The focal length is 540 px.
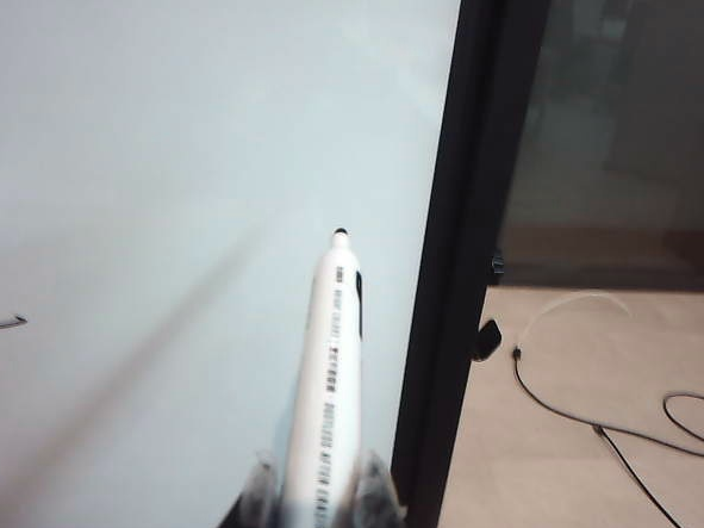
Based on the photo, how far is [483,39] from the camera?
0.248 meters

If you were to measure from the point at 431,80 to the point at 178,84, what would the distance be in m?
0.121

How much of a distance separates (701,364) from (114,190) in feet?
6.758

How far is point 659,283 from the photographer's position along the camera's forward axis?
2281mm

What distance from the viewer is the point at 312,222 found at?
29.4cm

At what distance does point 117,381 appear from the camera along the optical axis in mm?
337

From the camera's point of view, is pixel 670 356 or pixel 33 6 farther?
pixel 670 356

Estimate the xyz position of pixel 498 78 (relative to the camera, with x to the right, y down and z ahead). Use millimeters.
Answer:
(67, -85, 246)

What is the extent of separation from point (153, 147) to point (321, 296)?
0.176m

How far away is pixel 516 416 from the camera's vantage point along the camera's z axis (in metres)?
1.521

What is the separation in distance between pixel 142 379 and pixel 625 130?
2072 millimetres

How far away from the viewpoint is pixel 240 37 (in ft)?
0.827

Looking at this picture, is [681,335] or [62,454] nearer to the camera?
[62,454]

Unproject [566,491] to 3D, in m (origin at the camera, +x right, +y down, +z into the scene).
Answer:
(0.516, 0.547, 1.295)

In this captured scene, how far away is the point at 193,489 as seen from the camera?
0.380 m

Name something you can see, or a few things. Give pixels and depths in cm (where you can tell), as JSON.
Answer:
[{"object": "whiteboard", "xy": [159, 159], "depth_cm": 27.6}, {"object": "cable", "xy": [600, 426]}, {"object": "pen", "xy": [328, 385], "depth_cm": 11.1}]

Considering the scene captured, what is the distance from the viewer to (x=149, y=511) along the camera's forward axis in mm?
387

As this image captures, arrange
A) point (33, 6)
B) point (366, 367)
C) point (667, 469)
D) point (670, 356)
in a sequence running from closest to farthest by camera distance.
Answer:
point (33, 6) < point (366, 367) < point (667, 469) < point (670, 356)
